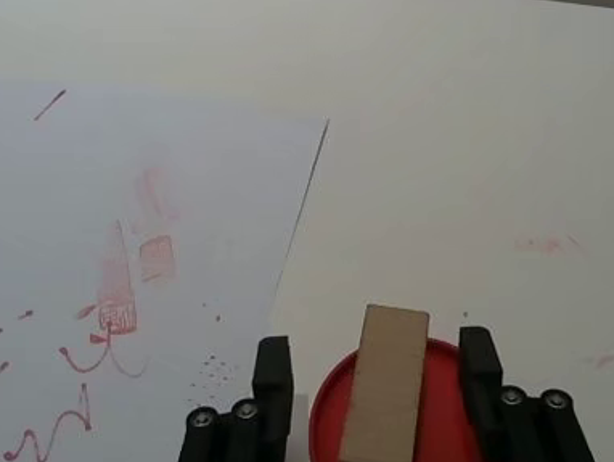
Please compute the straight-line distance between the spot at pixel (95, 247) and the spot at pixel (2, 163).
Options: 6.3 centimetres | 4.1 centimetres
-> 6.3 centimetres
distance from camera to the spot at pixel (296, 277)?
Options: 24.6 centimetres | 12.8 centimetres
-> 24.6 centimetres
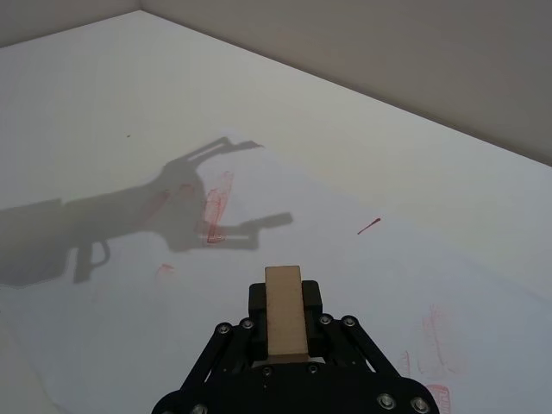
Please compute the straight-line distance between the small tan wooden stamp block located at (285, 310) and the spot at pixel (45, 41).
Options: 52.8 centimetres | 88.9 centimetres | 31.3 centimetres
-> 52.8 centimetres
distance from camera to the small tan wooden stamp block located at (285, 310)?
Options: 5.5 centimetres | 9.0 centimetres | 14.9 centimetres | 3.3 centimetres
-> 14.9 centimetres
